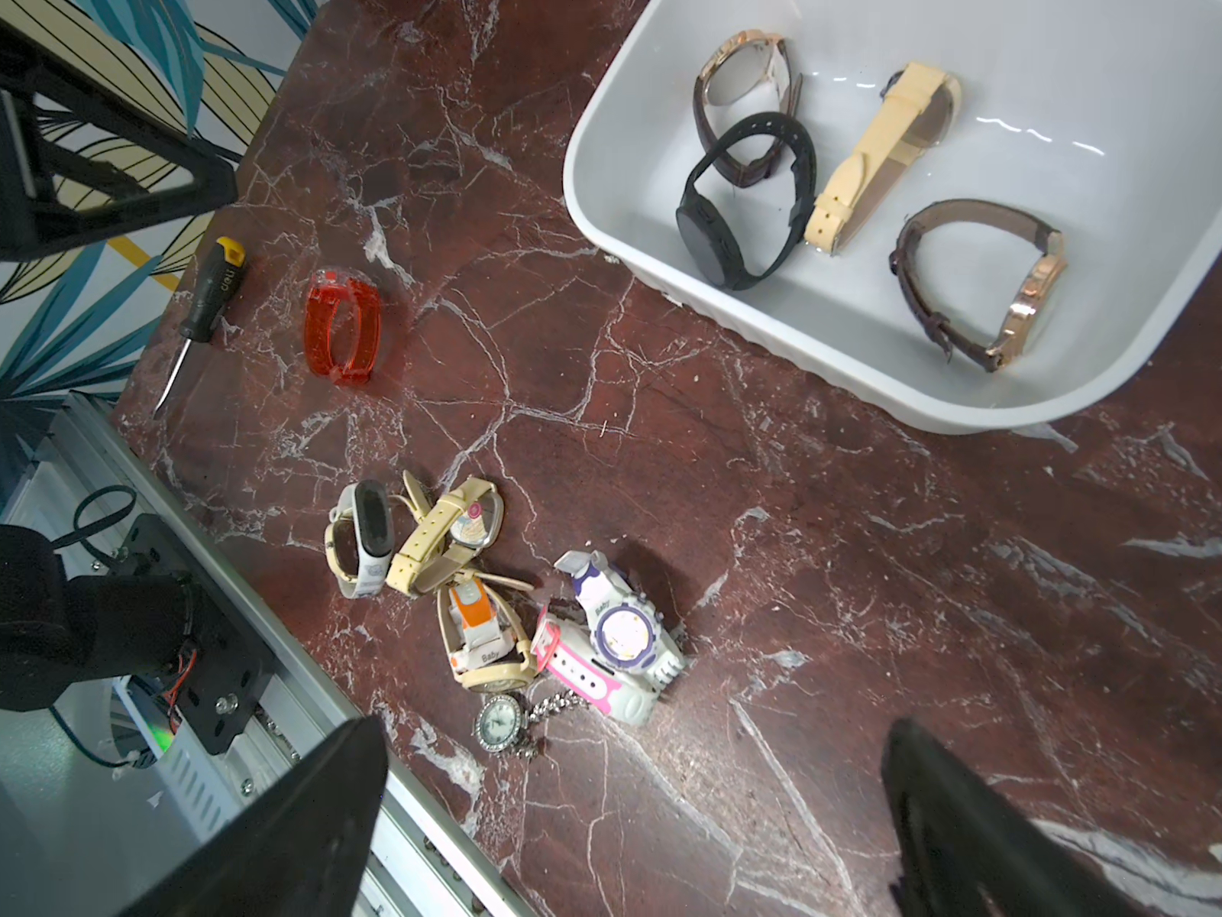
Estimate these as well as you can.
<question>Shifting my gaze from the cream watch at 923,93 to the black-handled screwdriver at 221,272 in this shot, do my eyes move right or left?</question>
<answer>left</answer>
<question>With only the camera's flash lighting them and equally reflective surfaces, which should I tell someone will look dimmer, the black-handled screwdriver at 221,272 or the brown-strap watch at 949,212?</question>
<answer>the black-handled screwdriver</answer>
<question>If I tell someone to run a cable straight from the camera to one object, which needs less cable, the black-handled screwdriver at 221,272 or the black watch at 705,231?</question>
<answer>the black watch</answer>
<question>To line the brown-strap watch at 949,212 up horizontally with the black-handled screwdriver at 221,272 in the image, which way should it slide, left or right?</question>
<answer>left</answer>
<question>Scanning the image from right to left, is the brown-strap watch at 949,212 passed before the black watch at 705,231?</question>
<answer>yes</answer>
<question>If the image were rotated 180 degrees in its own plane, which side of the black watch at 705,231 would the cream watch at 923,93 be on, left or right?</question>
<answer>left</answer>
